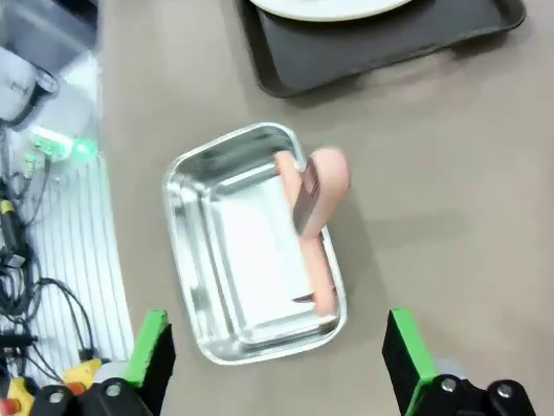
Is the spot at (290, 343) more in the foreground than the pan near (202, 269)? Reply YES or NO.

YES

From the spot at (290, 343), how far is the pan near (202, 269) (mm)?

108 mm

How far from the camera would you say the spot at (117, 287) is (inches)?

23.0 in

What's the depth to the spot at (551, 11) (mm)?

295 mm

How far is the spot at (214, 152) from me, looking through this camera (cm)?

33.4 cm

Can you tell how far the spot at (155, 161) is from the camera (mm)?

413 mm

